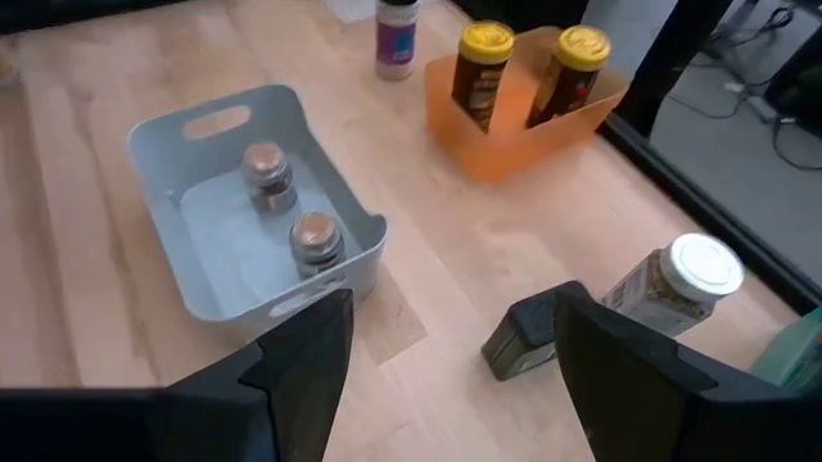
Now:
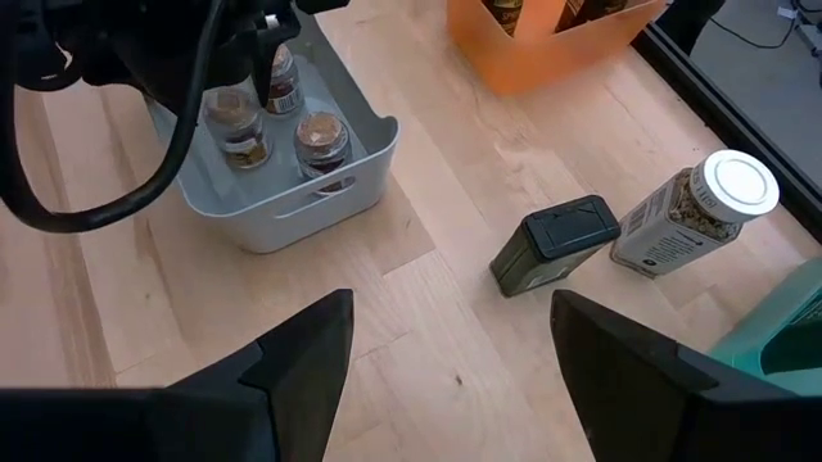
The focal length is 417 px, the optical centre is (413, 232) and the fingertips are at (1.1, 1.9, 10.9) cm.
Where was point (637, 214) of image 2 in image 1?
[618, 293]
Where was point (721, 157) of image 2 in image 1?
[685, 241]
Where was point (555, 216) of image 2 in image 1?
[540, 303]
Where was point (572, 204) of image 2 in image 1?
[553, 291]
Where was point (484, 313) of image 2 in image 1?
[479, 400]
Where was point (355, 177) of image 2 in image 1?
[348, 274]
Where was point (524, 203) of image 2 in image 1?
[510, 285]
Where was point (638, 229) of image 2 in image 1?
[620, 307]
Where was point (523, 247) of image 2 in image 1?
[511, 335]
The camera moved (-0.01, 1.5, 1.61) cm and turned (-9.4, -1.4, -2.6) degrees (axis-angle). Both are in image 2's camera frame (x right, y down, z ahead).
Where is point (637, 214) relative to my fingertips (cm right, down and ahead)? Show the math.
In image 1: (618, 293)
Lens distortion: small
Corrected for the turn = (618, 293) rotated by (9.4, 1.4, 2.6) degrees = (627, 234)
Shift in y = 234 - 214 = 20 px
Pixels from centre = 234 - 232 = 2 px
Depth = (focal length × move down - pixels from centre × move ahead) / shift = (417 × 1.5 - 2 × 1.61) / 20 = (625.5 - 3.22) / 20 = 622.28 / 20 = 31.1 cm
Right of the camera ≈ 16.9 cm
Down from the camera ≈ -1.4 cm
From the fingertips = (right, down, depth) - fingertips = (16.9, -1.4, 31.1) - (1.1, 1.9, 10.9) = (15.8, -3.3, 20.2) cm
Between the fingers? no
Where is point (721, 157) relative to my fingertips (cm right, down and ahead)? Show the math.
In image 1: (685, 241)
Lens distortion: small
Corrected for the turn = (685, 241) rotated by (9.4, 1.4, 2.6) degrees = (703, 185)
Shift in y = 185 - 157 = 28 px
Pixels from centre = 185 - 232 = -47 px
Depth = (focal length × move down - pixels from centre × move ahead) / shift = (417 × 1.5 - (-47) × 1.61) / 28 = (625.5 - (-75.67)) / 28 = 701.17 / 28 = 25.0 cm
Right of the camera ≈ 18.7 cm
Down from the camera ≈ -4.6 cm
From the fingertips = (right, down, depth) - fingertips = (18.7, -4.6, 25.0) - (1.1, 1.9, 10.9) = (17.6, -6.5, 14.1) cm
Between the fingers? no
